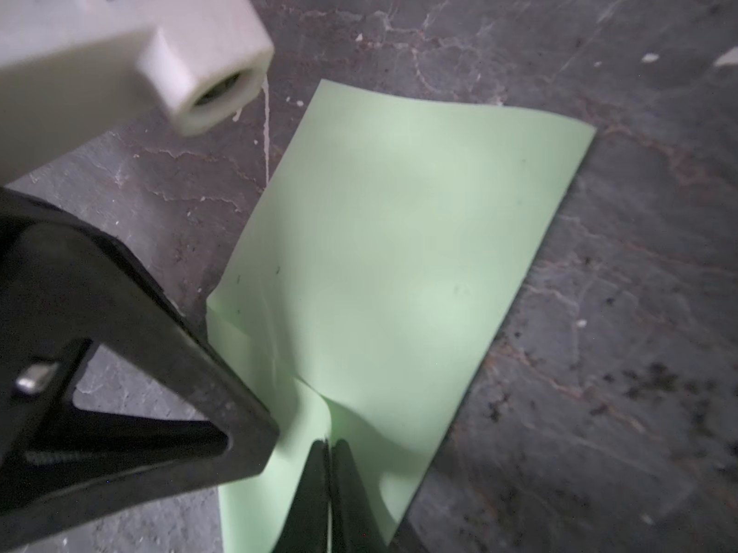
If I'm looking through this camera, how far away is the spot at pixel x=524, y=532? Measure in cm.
About 8.2 centimetres from the camera.
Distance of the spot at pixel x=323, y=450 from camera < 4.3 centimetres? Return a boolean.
False
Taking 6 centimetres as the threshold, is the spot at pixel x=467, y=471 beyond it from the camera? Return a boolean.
True
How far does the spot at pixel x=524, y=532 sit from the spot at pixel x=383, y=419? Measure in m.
About 0.041 metres.
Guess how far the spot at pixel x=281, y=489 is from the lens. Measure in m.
0.099 metres or so.
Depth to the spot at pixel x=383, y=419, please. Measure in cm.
9.5 centimetres or so.
